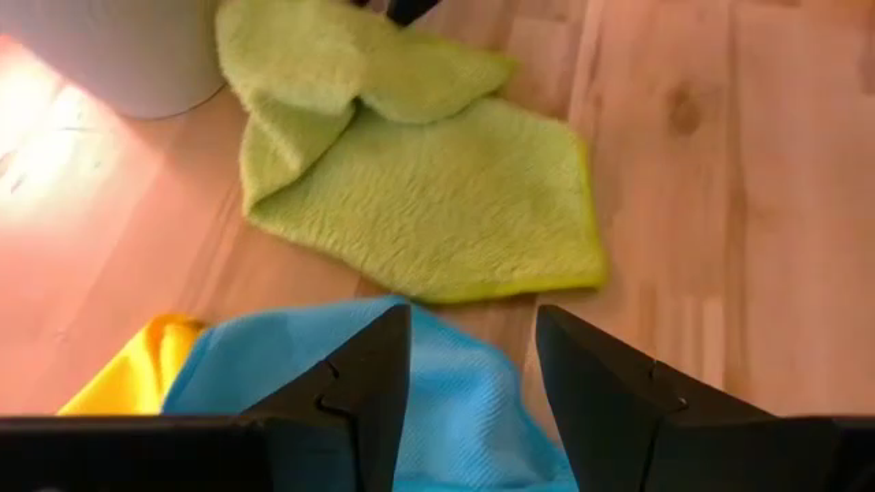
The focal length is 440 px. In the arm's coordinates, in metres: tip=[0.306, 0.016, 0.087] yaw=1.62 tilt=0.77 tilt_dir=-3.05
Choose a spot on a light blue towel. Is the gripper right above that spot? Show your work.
Light blue towel: pixel (475, 444)
Spot straight below the gripper: (473, 377)
Offset right in the image ≈ 0.000 m
Offset up in the image ≈ -0.026 m
Image right, in the arm's axes = (cos(yaw), sin(yaw)) = (cos(1.62), sin(1.62)) = (-0.049, 0.999)
Image up, in the arm's axes = (-sin(yaw), cos(yaw)) = (-0.999, -0.049)
Move = offset right × image right + offset up × image up = 0.000 × (-0.049, 0.999) + (-0.026) × (-0.999, -0.049) = (0.026, 0.001) m
Target = tip + move = (0.306, 0.016) + (0.026, 0.001) = (0.332, 0.017) m
Distance to move = √(0.026² + 0.001²) = 0.026 m
Lined up (within 0.02 m)? 0.026 ≥ 0.02, so no
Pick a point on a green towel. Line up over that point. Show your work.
Green towel: pixel (412, 176)
Spot straight below the gripper: (473, 377)
Offset right in the image ≈ -0.030 m
Offset up in the image ≈ 0.107 m
Image right, in the arm's axes = (cos(yaw), sin(yaw)) = (cos(1.62), sin(1.62)) = (-0.049, 0.999)
Image up, in the arm's axes = (-sin(yaw), cos(yaw)) = (-0.999, -0.049)
Move = offset right × image right + offset up × image up = -0.030 × (-0.049, 0.999) + 0.107 × (-0.999, -0.049) = (-0.105, -0.035) m
Target = tip + move = (0.306, 0.016) + (-0.105, -0.035) = (0.201, -0.019) m
Distance to move = √((-0.105)² + (-0.035)²) = 0.111 m
Lined up before the move (within 0.02 m)? 0.111 ≥ 0.02, so no
